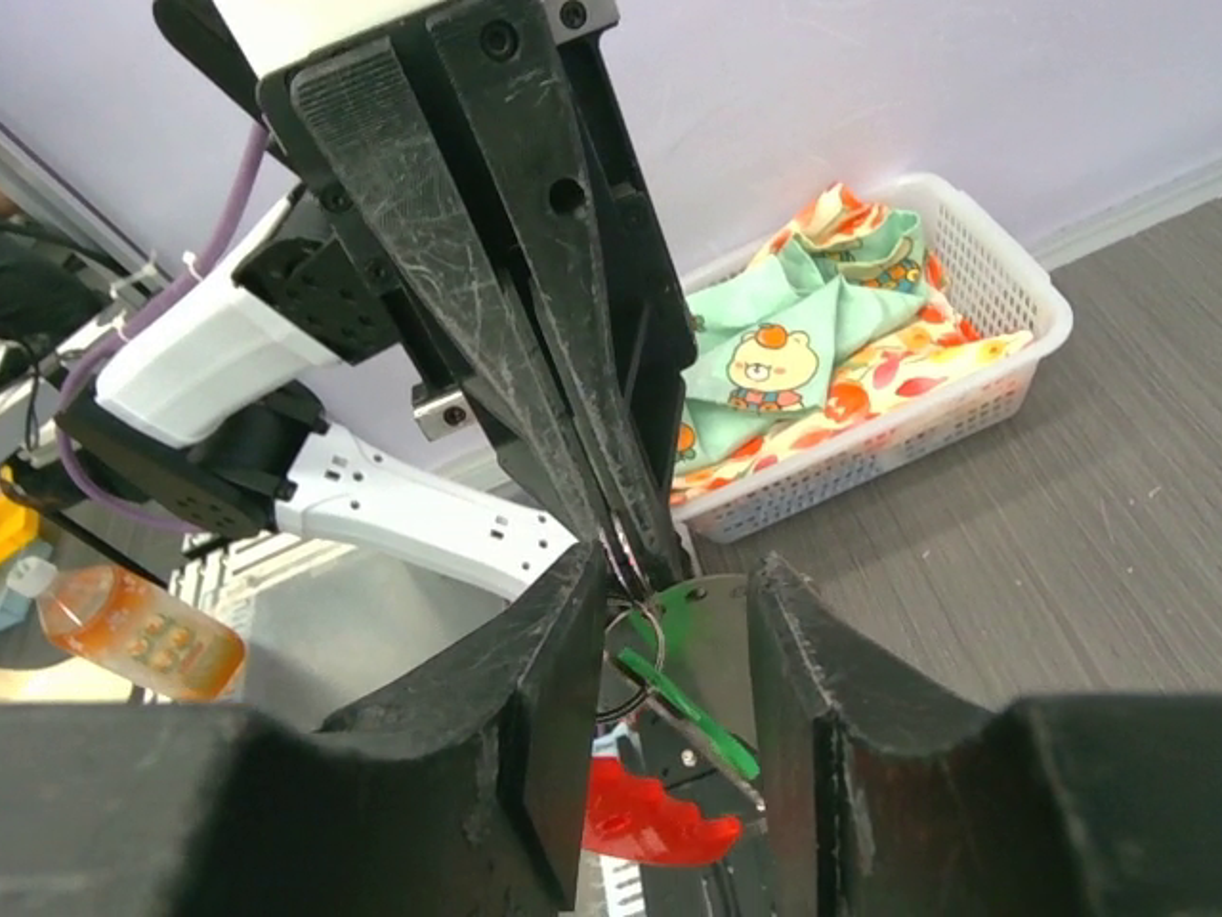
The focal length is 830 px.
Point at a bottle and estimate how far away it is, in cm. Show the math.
Location: (113, 619)
Edges: (102, 666), (144, 581)
Size in the image = √((144 - 102)² + (666 - 581)²) = 95 px
True size ≈ 7.7 cm
Depth = focal length × true size / size in the image = 830 × 7.7 / 95 = 67.3 cm
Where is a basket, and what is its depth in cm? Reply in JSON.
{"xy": [1001, 291], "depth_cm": 65.3}
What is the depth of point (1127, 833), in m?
0.031
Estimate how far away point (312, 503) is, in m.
0.480
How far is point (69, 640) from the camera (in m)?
0.682
